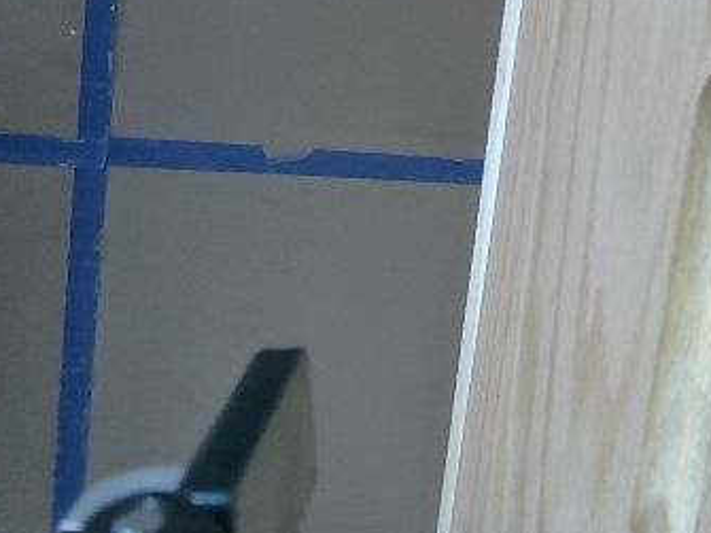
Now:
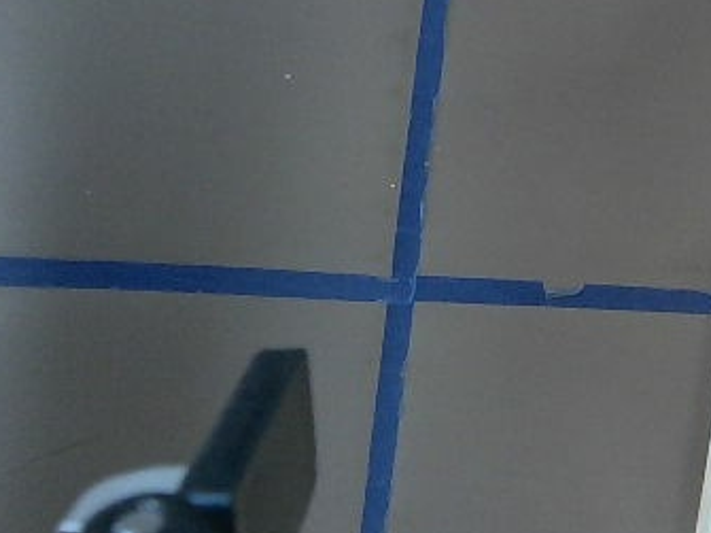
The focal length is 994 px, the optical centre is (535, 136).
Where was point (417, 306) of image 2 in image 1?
[111, 172]
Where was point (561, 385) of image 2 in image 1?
[289, 262]
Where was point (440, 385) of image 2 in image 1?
[144, 261]
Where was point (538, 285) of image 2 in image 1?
[257, 150]
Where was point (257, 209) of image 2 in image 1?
out of view
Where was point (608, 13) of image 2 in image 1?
out of view
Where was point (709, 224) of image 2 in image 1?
[455, 84]
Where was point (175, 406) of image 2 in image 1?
out of view
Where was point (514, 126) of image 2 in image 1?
out of view
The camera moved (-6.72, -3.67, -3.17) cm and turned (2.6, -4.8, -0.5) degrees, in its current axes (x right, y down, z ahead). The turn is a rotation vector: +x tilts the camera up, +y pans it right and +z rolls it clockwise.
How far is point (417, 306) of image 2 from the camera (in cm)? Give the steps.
Match in image 1: (111, 172)
Lens distortion: small
Corrected for the turn = (111, 172) rotated by (-2.6, 4.8, 0.5) degrees = (205, 212)
Parallax in x = 205 − 417 = -212 px
Pixels from centre = 205 − 535 = -330 px
Depth = (focal length × move right − pixels from centre × move ahead) ÷ parallax = (994 × (-6.72) − (-330) × (-3.17)) ÷ (-212) = (-6679.68 − 1046.1) ÷ (-212) = -7725.78 ÷ (-212) = 36.4 cm
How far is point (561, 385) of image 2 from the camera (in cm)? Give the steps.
Match in image 1: (289, 262)
Lens distortion: small
Corrected for the turn = (289, 262) rotated by (-2.6, 4.8, 0.5) degrees = (373, 304)
Parallax in x = 373 − 561 = -188 px
Pixels from centre = 373 − 535 = -162 px
Depth = (focal length × move right − pixels from centre × move ahead) ÷ parallax = (994 × (-6.72) − (-162) × (-3.17)) ÷ (-188) = (-6679.68 − 513.54) ÷ (-188) = -7193.22 ÷ (-188) = 38.3 cm
